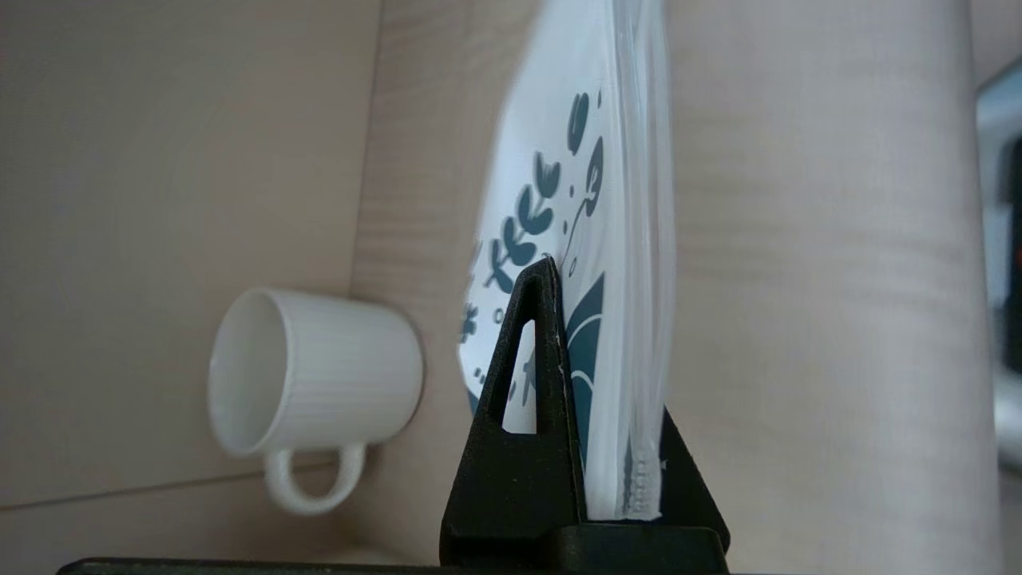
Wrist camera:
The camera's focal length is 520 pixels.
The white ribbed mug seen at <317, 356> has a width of 12 cm.
